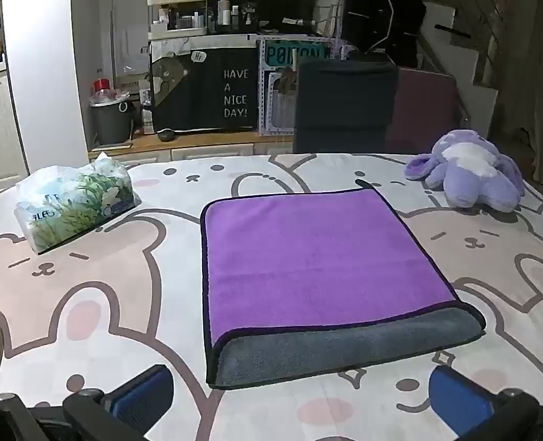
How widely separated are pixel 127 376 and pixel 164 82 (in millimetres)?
2045

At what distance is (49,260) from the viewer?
47.8cm

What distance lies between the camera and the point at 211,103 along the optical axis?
7.159ft

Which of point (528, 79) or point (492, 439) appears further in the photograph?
point (528, 79)

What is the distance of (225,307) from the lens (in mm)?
405

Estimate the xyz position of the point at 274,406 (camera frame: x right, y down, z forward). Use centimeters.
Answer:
(0.1, 16.1, 30.9)

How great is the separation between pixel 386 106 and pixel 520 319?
113.2cm

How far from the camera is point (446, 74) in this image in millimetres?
2134

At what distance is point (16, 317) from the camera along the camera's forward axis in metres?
0.387

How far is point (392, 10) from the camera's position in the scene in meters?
1.843

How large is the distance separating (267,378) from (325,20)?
2.224m

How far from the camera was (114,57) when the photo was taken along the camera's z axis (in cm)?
222.9

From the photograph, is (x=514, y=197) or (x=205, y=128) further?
(x=205, y=128)

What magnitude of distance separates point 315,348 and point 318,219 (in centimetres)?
24.4

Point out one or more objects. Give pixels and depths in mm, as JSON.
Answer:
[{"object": "grey underside", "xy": [345, 345], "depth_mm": 347}, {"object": "bunny-print table cloth", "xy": [94, 315], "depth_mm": 397}]

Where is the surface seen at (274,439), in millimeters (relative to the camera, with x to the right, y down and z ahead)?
(0, 178, 281)

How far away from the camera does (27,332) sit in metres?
0.368

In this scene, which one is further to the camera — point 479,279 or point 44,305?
point 479,279
